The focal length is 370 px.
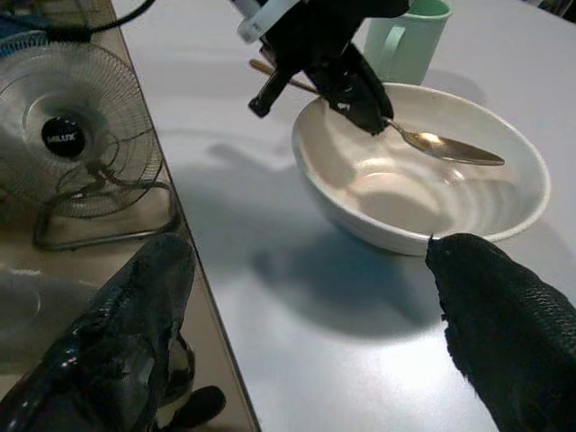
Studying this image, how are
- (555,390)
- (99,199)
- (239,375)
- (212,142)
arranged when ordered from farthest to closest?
(99,199)
(212,142)
(239,375)
(555,390)

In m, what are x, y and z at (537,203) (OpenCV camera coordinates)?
(0.143, -0.005, 0.207)

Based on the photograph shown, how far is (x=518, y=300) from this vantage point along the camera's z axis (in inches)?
2.63

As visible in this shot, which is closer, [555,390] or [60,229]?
[555,390]

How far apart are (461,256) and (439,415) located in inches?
5.70

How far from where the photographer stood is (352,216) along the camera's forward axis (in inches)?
8.03

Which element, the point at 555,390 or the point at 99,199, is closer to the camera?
the point at 555,390

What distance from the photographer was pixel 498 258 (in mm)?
77

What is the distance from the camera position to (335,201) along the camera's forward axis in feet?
0.673

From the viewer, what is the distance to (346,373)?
0.645ft

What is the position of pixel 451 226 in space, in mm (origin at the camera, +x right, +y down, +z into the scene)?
(116, 10, 256)

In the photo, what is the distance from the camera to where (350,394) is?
0.190 meters

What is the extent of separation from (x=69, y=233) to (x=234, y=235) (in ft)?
3.123

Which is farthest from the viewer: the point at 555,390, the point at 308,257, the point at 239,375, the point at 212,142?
the point at 212,142

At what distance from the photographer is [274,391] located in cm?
18.7

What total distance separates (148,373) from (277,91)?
0.598 feet

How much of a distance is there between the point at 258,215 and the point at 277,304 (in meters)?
0.069

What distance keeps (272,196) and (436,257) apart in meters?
0.192

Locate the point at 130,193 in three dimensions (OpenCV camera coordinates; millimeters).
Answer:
(-441, -55, 1036)

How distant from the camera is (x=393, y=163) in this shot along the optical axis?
0.959 feet

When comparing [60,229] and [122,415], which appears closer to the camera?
[122,415]

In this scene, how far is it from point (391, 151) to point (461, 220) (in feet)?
0.248

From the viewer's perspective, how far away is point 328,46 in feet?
0.660
